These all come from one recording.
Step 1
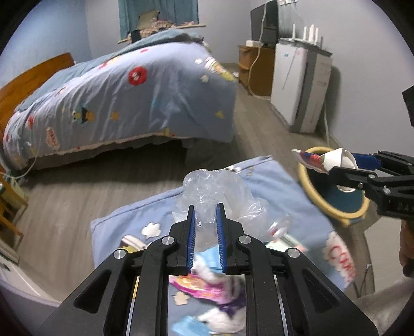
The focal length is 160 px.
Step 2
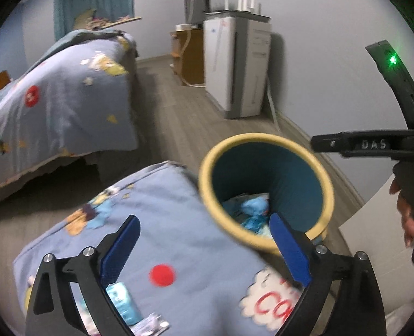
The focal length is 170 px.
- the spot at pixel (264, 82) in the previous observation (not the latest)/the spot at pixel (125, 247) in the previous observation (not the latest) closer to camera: the spot at pixel (125, 247) in the previous observation (not the latest)
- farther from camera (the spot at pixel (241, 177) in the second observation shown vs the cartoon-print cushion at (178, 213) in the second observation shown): the spot at pixel (241, 177) in the second observation shown
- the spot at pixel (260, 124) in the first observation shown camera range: 100.2 centimeters
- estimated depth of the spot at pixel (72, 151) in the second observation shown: 40.5 centimeters
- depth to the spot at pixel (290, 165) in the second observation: 36.7 centimeters
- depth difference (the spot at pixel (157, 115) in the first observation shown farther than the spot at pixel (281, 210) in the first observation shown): 22.0 centimeters
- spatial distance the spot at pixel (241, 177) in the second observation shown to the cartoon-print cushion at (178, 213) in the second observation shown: 21.4 centimeters
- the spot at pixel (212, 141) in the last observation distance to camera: 76.8 centimeters
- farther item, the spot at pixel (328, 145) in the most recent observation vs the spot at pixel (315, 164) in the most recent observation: the spot at pixel (315, 164) in the most recent observation
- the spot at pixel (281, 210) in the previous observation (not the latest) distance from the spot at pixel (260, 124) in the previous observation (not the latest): 81.6 centimeters
